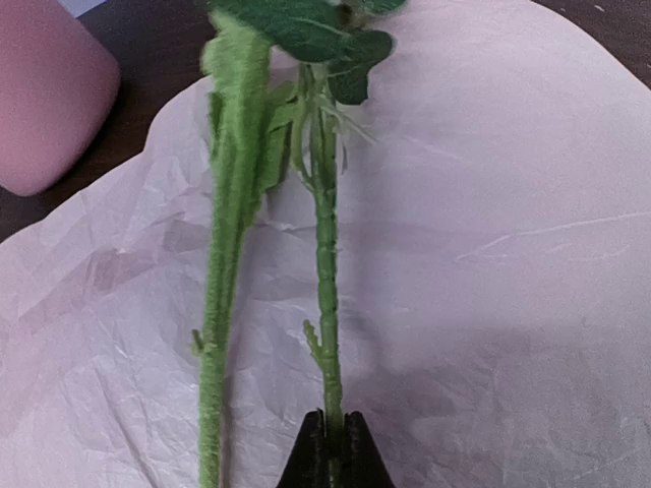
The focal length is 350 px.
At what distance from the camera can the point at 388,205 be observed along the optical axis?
11.7cm

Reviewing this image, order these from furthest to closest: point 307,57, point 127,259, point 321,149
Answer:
point 127,259, point 321,149, point 307,57

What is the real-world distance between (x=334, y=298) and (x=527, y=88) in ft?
0.393

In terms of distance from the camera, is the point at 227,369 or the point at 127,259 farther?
the point at 127,259

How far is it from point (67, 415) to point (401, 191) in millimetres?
165

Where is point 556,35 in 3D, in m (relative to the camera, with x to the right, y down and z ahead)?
(0.117, -0.107, 0.129)

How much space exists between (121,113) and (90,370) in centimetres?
16.0

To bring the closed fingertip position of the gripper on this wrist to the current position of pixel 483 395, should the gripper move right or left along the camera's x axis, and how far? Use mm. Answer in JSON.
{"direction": "right", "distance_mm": 44}

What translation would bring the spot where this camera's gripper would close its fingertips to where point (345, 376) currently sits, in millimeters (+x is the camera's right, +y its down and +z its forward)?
(3, -13, 9)

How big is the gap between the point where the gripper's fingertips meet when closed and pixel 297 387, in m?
0.018

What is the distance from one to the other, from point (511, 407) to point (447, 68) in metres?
0.135

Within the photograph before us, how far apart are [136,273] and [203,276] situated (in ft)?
0.124

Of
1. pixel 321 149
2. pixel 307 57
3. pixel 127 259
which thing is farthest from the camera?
pixel 127 259

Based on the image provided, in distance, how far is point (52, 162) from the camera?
0.156m

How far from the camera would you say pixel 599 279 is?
92mm

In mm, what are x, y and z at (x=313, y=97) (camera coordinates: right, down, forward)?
(-6, -48, 108)

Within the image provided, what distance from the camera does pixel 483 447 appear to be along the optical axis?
8.4cm

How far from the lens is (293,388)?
0.335 ft

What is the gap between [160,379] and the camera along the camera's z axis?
0.103m

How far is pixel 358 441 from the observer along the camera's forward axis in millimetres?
73

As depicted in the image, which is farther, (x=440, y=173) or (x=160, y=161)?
(x=160, y=161)

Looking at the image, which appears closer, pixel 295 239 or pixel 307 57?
pixel 307 57

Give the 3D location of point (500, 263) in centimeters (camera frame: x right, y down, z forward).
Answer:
(5.5, 0.7, 10.2)

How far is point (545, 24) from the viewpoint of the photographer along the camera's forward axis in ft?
0.436

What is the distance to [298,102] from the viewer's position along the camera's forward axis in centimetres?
10.8

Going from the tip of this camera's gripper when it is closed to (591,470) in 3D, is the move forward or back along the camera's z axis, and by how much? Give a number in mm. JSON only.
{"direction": "back", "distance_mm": 21}
